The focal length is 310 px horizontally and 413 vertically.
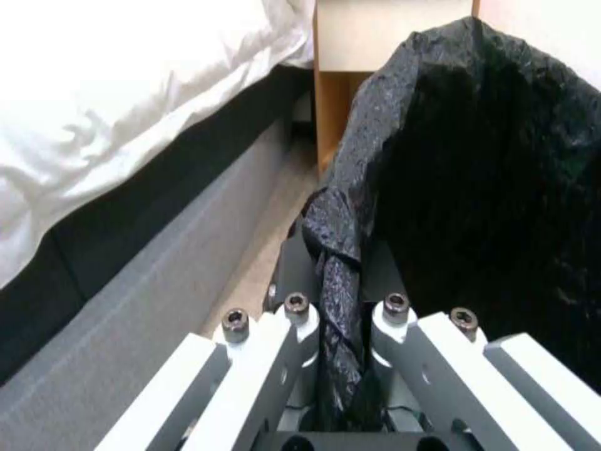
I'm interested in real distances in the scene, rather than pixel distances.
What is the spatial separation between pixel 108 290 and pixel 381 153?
1.533 ft

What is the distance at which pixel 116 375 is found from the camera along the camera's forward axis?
17.97 inches

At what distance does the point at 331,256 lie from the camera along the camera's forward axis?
0.104 meters

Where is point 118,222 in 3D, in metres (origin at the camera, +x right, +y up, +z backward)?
(-0.270, 0.007, -0.451)

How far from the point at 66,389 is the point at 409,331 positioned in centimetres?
47.7

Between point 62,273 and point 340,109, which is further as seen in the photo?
point 340,109

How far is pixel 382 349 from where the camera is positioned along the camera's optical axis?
3.68 inches

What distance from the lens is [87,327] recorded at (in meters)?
0.417

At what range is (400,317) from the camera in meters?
0.092

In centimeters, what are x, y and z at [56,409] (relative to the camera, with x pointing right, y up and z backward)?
(-31.2, -17.3, -38.8)

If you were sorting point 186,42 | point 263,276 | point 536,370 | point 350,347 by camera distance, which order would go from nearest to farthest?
point 536,370 < point 350,347 < point 186,42 < point 263,276

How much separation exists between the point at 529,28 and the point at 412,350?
114.1 cm

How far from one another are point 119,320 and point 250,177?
435 millimetres

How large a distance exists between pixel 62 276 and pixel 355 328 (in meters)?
0.439

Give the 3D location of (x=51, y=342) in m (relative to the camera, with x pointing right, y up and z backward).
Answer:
(-0.320, -0.109, -0.389)

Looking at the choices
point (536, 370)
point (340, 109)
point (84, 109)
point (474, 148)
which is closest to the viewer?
point (536, 370)

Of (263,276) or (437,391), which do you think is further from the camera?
(263,276)

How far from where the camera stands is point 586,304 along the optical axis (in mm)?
180

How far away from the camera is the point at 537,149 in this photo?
165 millimetres

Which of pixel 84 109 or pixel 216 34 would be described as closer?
pixel 84 109

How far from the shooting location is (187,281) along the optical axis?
584mm

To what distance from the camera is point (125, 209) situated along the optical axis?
17.97 inches

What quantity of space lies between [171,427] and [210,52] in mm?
519
